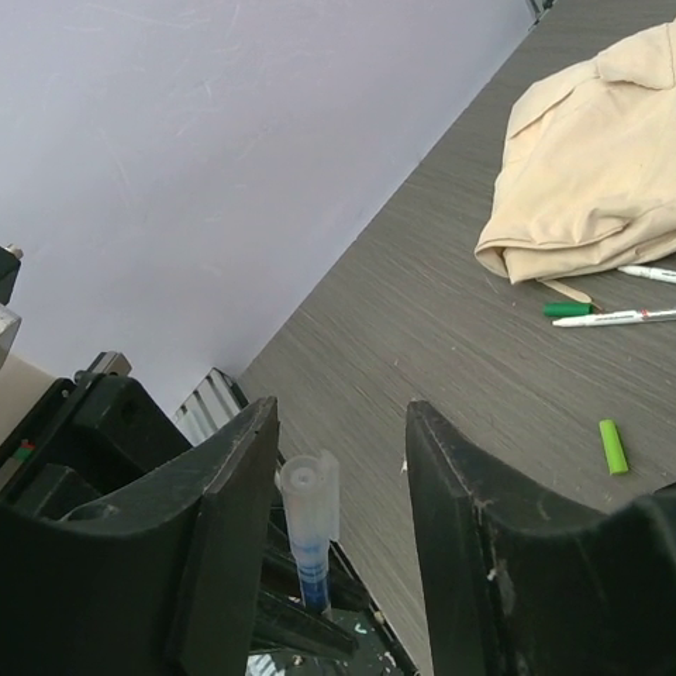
Q1. Relative to the gripper, is the light green cap near (614,445) on the right or the left in this photo?
A1. Right.

Q2. The white pen near (640,314) remains still. In the picture, must the blue pen near (310,528) travel down or up to get to it?
A2. Up.

Q3. Where the blue pen near (310,528) is the reference, is the white pen near (640,314) right or left of it in the photo?
A3. Right.

Q4. To get to the light green cap near (614,445), what vertical direction in the photo does the white pen near (640,314) need to move in?
A4. Down.

Q5. Depth check: is the blue pen near (310,528) closer to or farther from the camera than the white pen near (640,314) is? Answer closer or farther.
A5. Closer.

